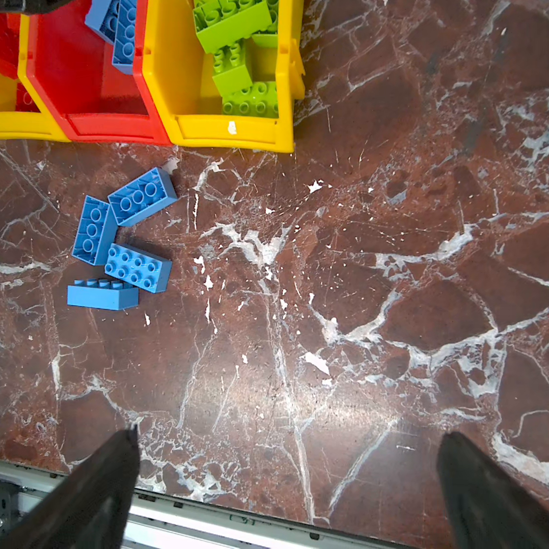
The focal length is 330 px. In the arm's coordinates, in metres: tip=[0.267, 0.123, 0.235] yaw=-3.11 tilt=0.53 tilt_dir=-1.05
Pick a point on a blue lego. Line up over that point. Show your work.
Blue lego: pixel (146, 196)
Going straight down, the gripper lands at: (344, 312)
Offset right in the image ≈ -0.198 m
Offset up in the image ≈ 0.109 m
Image right, in the arm's axes = (cos(yaw), sin(yaw)) = (cos(-3.11), sin(-3.11)) = (-1.000, -0.032)
Image up, in the arm's axes = (-sin(yaw), cos(yaw)) = (0.032, -1.000)
Move = offset right * image right + offset up * image up = -0.198 * (-1.000, -0.032) + 0.109 * (0.032, -1.000) = (0.201, -0.103) m
Goal = tip + move = (0.267, 0.123) + (0.201, -0.103) = (0.468, 0.020) m
Length of the move = sqrt(0.201^2 + (-0.103)^2) = 0.226 m
Lined up already (within 0.02 m)? 0.226 >= 0.02, so no
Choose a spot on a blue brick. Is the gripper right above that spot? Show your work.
Blue brick: pixel (100, 294)
Going straight down, the gripper lands at: (344, 312)
Offset right in the image ≈ -0.243 m
Offset up in the image ≈ 0.016 m
Image right, in the arm's axes = (cos(yaw), sin(yaw)) = (cos(-3.11), sin(-3.11)) = (-1.000, -0.032)
Image up, in the arm's axes = (-sin(yaw), cos(yaw)) = (0.032, -1.000)
Move = offset right * image right + offset up * image up = -0.243 * (-1.000, -0.032) + 0.016 * (0.032, -1.000) = (0.244, -0.008) m
Goal = tip + move = (0.267, 0.123) + (0.244, -0.008) = (0.511, 0.115) m
Length of the move = sqrt(0.244^2 + (-0.008)^2) = 0.244 m
Lined up (within 0.02 m)? 0.244 >= 0.02, so no
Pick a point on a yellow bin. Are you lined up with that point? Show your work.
Yellow bin: pixel (176, 65)
Going straight down, the gripper lands at: (344, 312)
Offset right in the image ≈ -0.141 m
Offset up in the image ≈ 0.211 m
Image right, in the arm's axes = (cos(yaw), sin(yaw)) = (cos(-3.11), sin(-3.11)) = (-1.000, -0.032)
Image up, in the arm's axes = (-sin(yaw), cos(yaw)) = (0.032, -1.000)
Move = offset right * image right + offset up * image up = -0.141 * (-1.000, -0.032) + 0.211 * (0.032, -1.000) = (0.148, -0.206) m
Goal = tip + move = (0.267, 0.123) + (0.148, -0.206) = (0.415, -0.083) m
Length of the move = sqrt(0.148^2 + (-0.206)^2) = 0.254 m
Lined up (within 0.02 m)? 0.254 >= 0.02, so no
